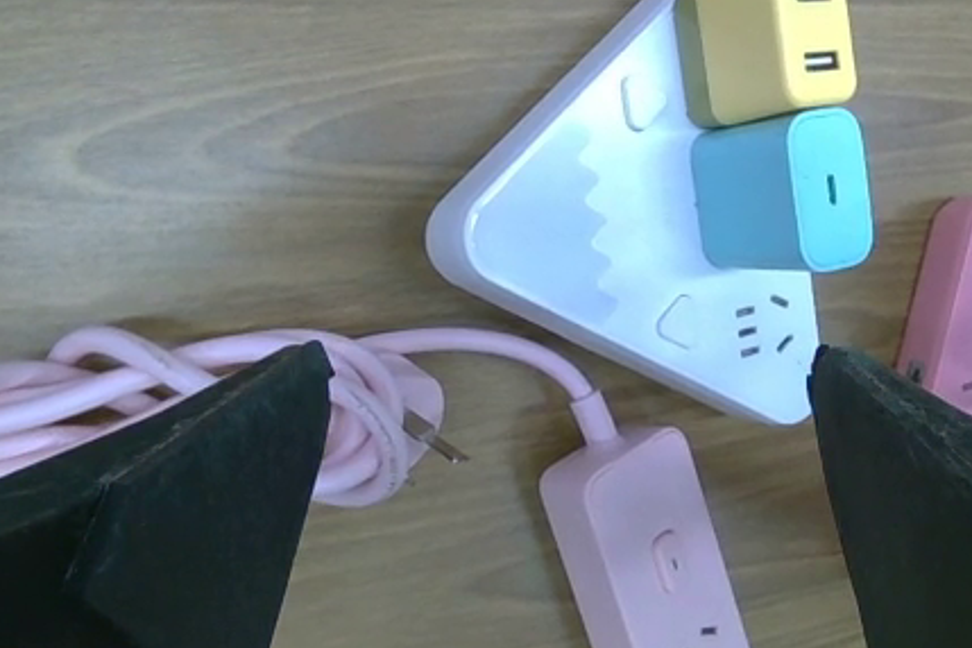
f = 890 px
Which way, left or right in the image, would the long pink power strip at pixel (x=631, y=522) be shoved if the light blue charger at pixel (x=782, y=184) were pushed straight into it? left
Turned a quarter turn counterclockwise, would the long pink power strip sit above the light blue charger at pixel (x=782, y=184) in the picture? no
Measured horizontally, which side edge of the photo is a longer distance from the yellow charger at pixel (x=766, y=48): left or right? left
